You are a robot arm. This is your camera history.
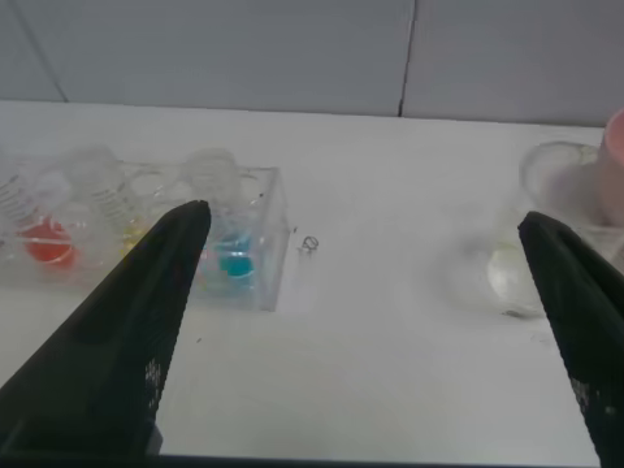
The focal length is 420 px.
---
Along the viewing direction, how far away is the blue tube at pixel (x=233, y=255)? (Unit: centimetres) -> Approximately 29.1 centimetres.
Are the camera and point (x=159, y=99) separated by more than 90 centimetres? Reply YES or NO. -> NO.
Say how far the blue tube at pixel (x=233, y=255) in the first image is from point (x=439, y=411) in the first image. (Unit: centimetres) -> Around 17.1 centimetres, point to point.
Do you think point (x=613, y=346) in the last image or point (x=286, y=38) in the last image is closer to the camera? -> Point (x=613, y=346) in the last image is closer to the camera.
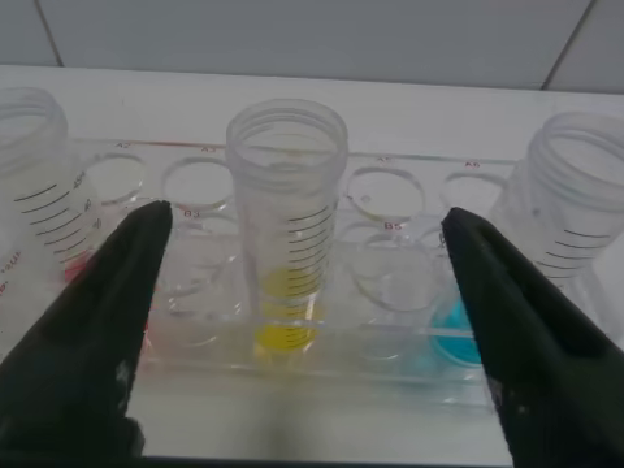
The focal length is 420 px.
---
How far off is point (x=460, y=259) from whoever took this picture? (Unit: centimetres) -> The camera is 11.9 centimetres from point (x=460, y=259).
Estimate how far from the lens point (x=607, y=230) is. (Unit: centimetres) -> Roughly 11.0 centimetres.
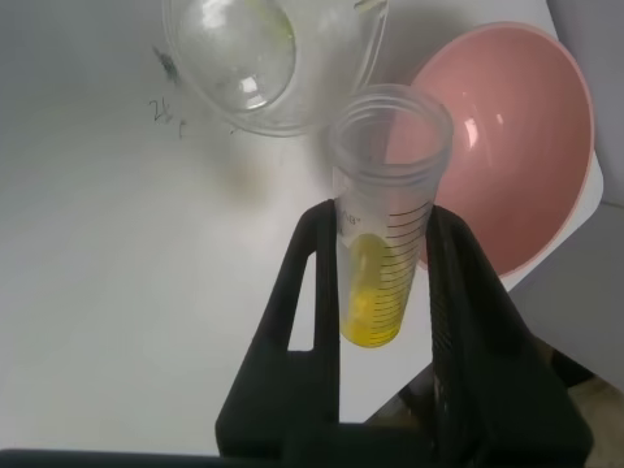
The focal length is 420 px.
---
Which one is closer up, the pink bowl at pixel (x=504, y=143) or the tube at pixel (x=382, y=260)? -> The tube, by the look of it.
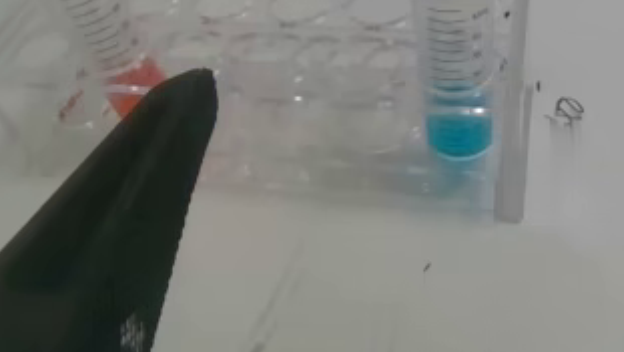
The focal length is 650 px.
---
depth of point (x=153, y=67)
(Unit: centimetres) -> Its depth is about 28.9 centimetres.
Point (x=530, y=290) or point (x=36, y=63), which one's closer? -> Point (x=530, y=290).
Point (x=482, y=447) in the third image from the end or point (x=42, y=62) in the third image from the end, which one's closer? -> Point (x=482, y=447) in the third image from the end is nearer the lens.
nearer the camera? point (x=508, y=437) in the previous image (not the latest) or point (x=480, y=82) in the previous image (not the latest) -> Point (x=508, y=437) in the previous image (not the latest), by the look of it.
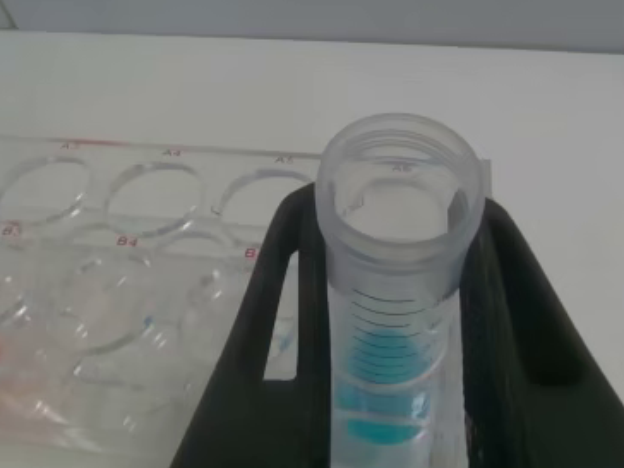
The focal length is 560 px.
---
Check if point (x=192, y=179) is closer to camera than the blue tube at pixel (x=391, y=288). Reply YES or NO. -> NO.
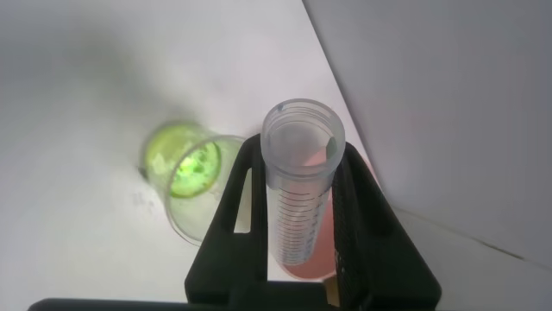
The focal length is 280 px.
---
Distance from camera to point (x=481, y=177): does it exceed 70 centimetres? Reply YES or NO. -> NO.
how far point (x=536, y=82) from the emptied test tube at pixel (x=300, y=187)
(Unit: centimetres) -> That's roughly 21.5 centimetres.
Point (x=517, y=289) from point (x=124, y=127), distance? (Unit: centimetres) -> About 51.1 centimetres apart.
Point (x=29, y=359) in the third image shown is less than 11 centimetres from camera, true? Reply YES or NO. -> NO.
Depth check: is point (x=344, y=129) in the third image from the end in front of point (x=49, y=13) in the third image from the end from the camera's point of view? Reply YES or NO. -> NO.
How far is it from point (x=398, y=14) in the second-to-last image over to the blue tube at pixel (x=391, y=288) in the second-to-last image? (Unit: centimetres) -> 25.8 centimetres
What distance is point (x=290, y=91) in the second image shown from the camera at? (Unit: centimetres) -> It's 33.7 centimetres away.
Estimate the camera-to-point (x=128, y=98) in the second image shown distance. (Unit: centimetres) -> It's 31.9 centimetres away.
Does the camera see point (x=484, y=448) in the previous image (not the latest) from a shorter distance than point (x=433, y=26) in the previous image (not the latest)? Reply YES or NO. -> YES.
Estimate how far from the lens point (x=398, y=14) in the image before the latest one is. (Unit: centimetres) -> Point (x=398, y=14) in the image before the latest one sits about 32.4 centimetres away.
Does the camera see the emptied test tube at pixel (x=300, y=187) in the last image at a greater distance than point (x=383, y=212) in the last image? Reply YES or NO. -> YES.
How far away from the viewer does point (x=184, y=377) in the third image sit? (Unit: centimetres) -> I'd say 29.6 centimetres.
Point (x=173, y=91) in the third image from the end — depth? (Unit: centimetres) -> Approximately 11.2 centimetres.
